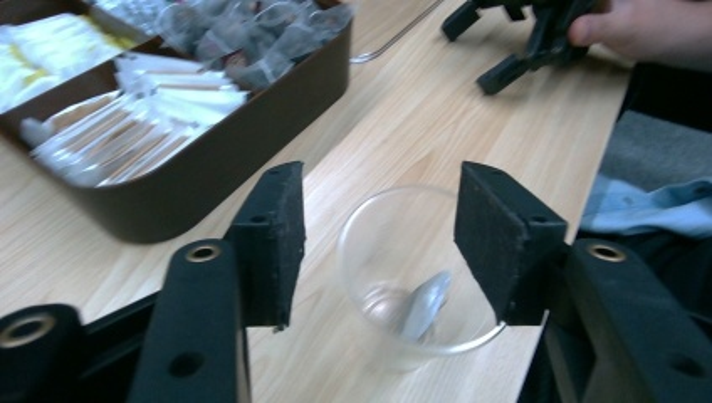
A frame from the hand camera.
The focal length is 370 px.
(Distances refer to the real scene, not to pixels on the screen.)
| straight-line distance pixel [222, 135] to pixel [497, 116] | 0.241 m |
| depth gap pixel [222, 135] vs pixel [549, 252] | 0.149 m |
| camera depth of pixel [93, 237] | 0.242 m |
| pixel [566, 291] camera distance | 0.074 m |
| camera depth of pixel [497, 116] | 0.334 m |
| pixel [116, 163] range from camera | 0.213 m |
| depth to pixel [57, 177] | 0.196 m |
